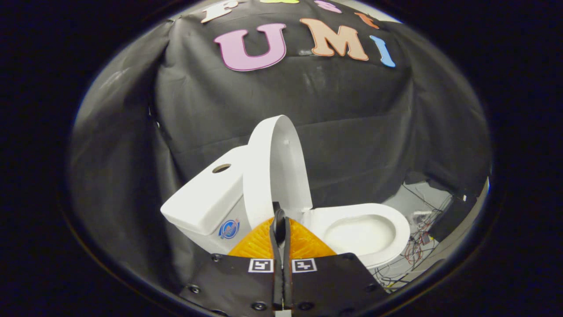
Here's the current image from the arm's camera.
Could you work out the distance between the blue sticker @ (229,229) and the tank @ (204,200)? Answer in millimeters.

Approximately 65mm.

Could you work out the distance between the spot at (308,238) and the spot at (394,103)? Answer in millimeters.

Approximately 976mm.

Could you work out the distance between the spot at (352,101) and the spot at (199,225)? Answer in millimeters.

Approximately 755mm.

Could you work out the distance between the spot at (379,155) and the spot at (330,122)? Answer in millimeters.

Approximately 424mm.

Which one is more distant from the lens: the spot at (308,262) or the tank @ (204,200)?

The tank @ (204,200).

Is the spot at (394,103) nearer to the camera than the blue sticker @ (229,229), or the other way round?

The blue sticker @ (229,229).

Identify whichever of the spot at (199,225) and the spot at (352,101) lies farther from the camera.

The spot at (352,101).

Please compare the spot at (330,122) and the spot at (379,155) and say which is nearer to the camera.

The spot at (330,122).

